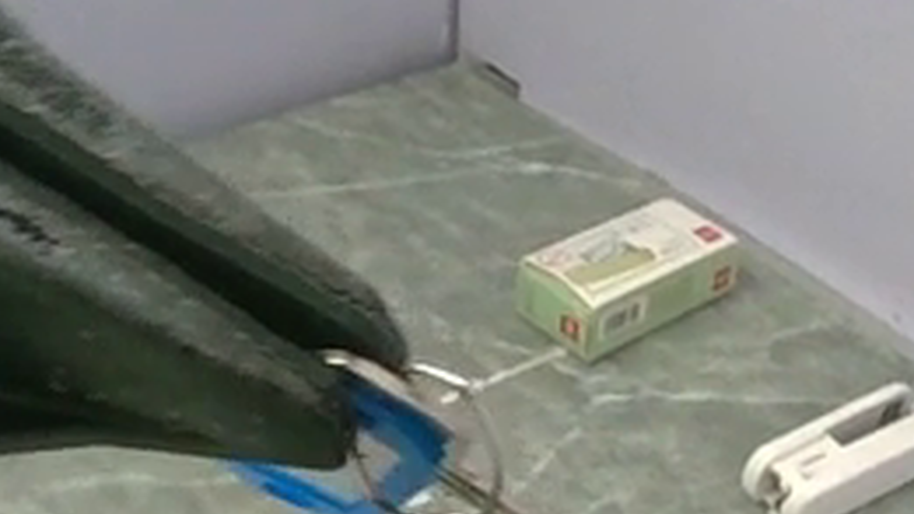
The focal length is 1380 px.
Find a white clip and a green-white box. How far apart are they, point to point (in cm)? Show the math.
White clip: at (835, 466), depth ~ 61.6 cm
Green-white box: at (611, 284), depth ~ 69.1 cm
Offset in the image plane ~ 13.2 cm
Depth offset = 69.1 - 61.6 = 7.5 cm
Distance = sqrt(offset in the image plane**2 + depth offset**2) = sqrt(13.2**2 + 7.5**2) = 15.2 cm
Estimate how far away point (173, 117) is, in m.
0.842
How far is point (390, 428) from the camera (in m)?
0.140
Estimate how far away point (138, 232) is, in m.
0.129
